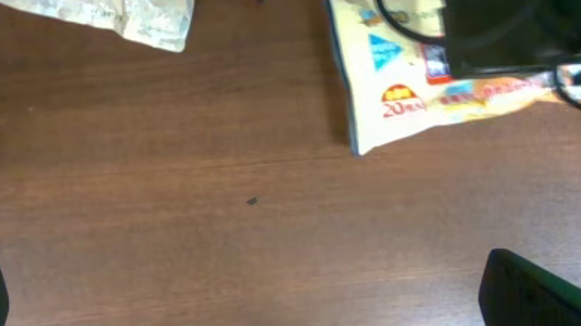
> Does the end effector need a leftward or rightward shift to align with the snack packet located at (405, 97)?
Right.
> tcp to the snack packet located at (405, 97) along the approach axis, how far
Approximately 0.286 metres.
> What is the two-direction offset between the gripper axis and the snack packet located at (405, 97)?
Right 0.128 metres; down 0.093 metres.
